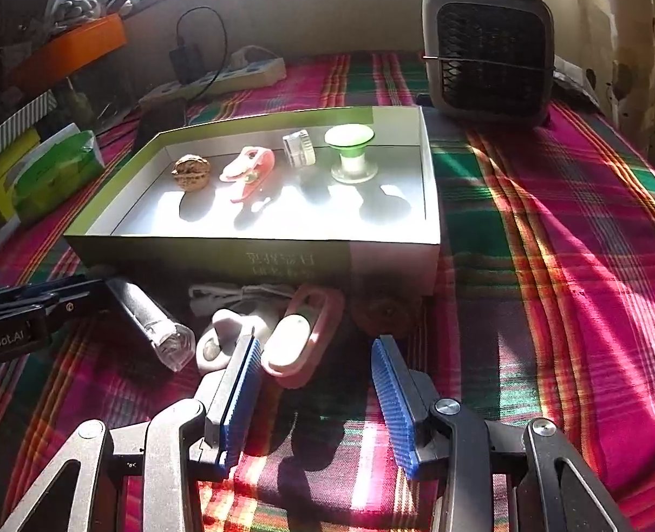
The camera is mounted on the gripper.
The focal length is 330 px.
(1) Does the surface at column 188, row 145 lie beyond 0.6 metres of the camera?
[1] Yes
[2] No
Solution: 2
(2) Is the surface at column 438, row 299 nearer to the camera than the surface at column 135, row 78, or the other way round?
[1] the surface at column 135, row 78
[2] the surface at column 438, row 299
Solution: 2
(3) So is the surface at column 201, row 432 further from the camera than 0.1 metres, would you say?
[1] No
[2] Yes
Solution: 1
